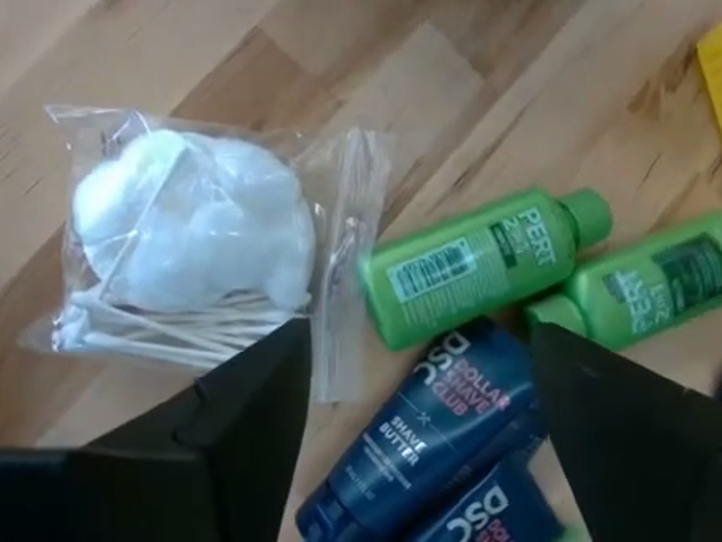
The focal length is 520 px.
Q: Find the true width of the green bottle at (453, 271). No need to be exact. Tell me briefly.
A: I'd put it at 4 centimeters.
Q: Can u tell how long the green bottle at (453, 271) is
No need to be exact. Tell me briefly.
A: 10 centimeters.
